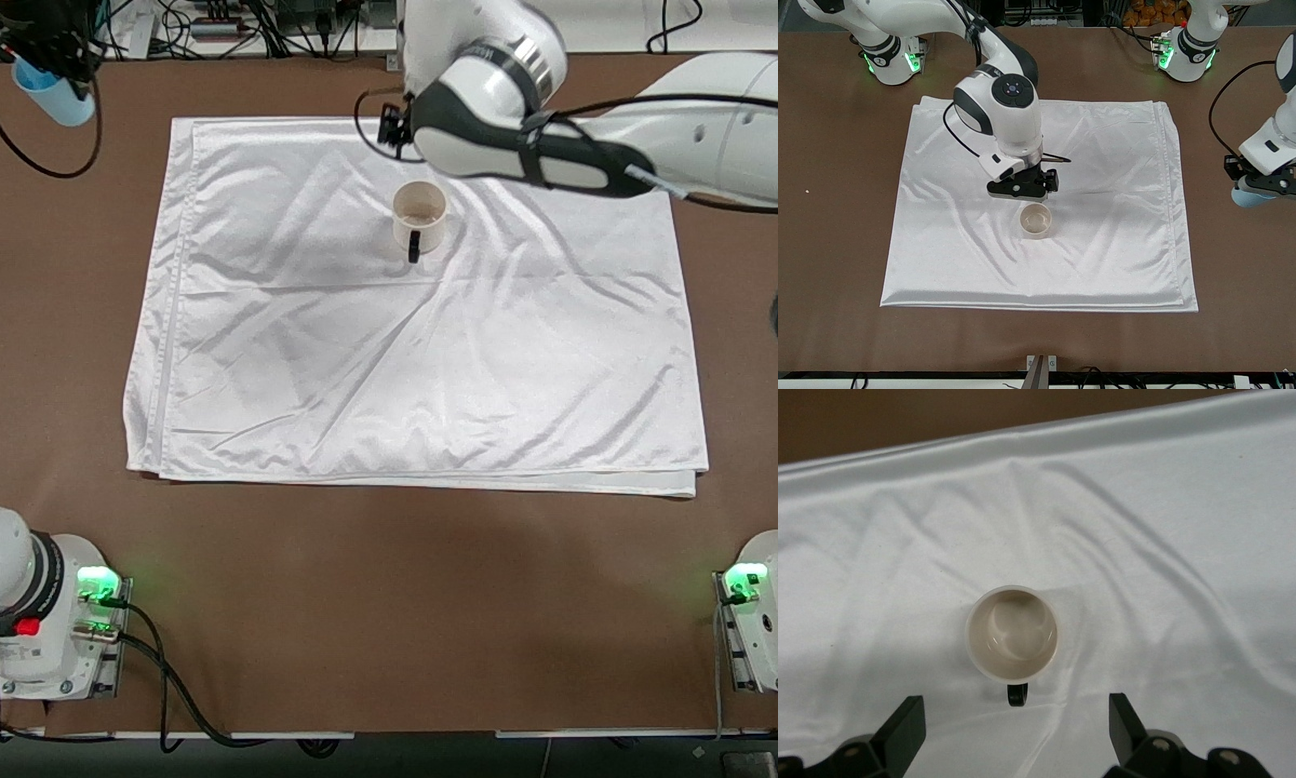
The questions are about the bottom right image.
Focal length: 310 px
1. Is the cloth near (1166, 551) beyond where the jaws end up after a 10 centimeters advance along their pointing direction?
yep
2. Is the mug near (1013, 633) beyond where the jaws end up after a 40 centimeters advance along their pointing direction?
nope
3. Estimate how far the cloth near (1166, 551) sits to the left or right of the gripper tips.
My estimate is 16.8 centimeters to the right.
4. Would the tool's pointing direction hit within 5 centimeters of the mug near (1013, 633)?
yep
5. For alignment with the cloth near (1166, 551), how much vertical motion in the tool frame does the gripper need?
That's 7.5 centimeters up, gripper frame.
